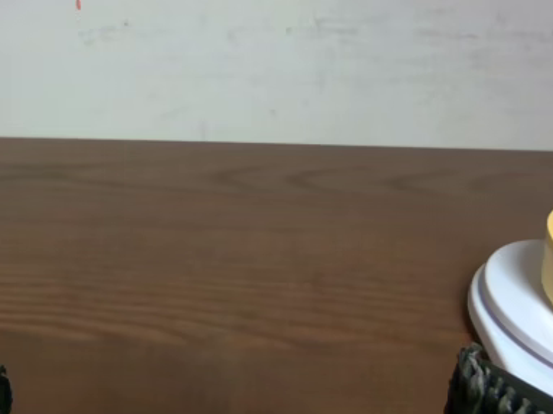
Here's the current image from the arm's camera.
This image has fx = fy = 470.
> Could you estimate how far the surface at (x=392, y=254) is from the camera in millimeters?
416 mm from the camera.
> Estimate the camera's range to the surface at (x=260, y=58). I need it in millimeters.
It's about 560 mm away.
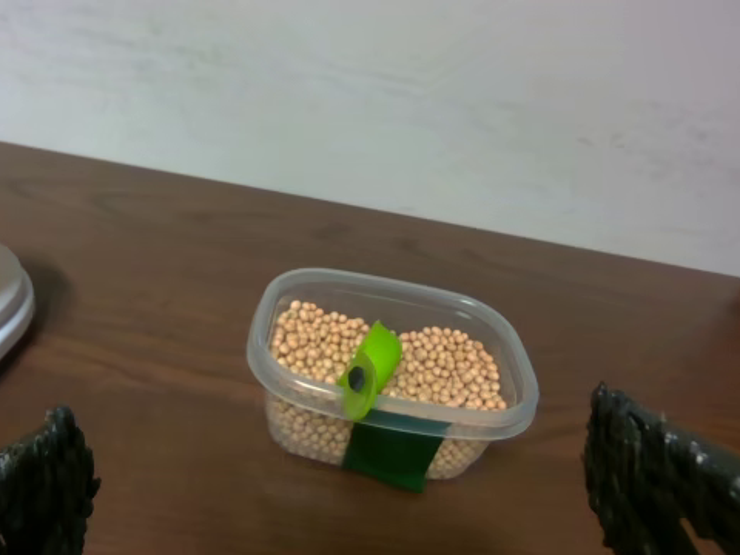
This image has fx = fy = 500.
> Could you estimate how far the surface at (x=541, y=504) is from the camera in millimeters?
309 mm from the camera.
> Estimate the camera's range to the surface at (x=566, y=158). I need it in millimeters.
It's about 613 mm away.
